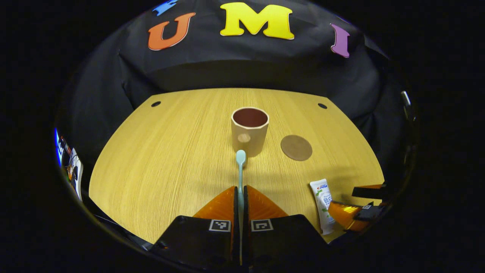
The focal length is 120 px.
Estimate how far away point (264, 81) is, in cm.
48.7
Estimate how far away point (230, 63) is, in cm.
41.3
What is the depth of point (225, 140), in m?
0.270
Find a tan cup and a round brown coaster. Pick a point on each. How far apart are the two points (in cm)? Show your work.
Tan cup: pixel (250, 118), depth ~ 23.1 cm
Round brown coaster: pixel (297, 149), depth ~ 25.5 cm
Gap in the image plane ~ 13.0 cm
Depth gap = 25.5 - 23.1 = 2.4 cm
Total distance = sqrt(gap in the image plane**2 + depth gap**2) = sqrt(13.0**2 + 2.4**2) = 13.2 cm
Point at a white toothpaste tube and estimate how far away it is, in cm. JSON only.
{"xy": [319, 185], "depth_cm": 17.3}
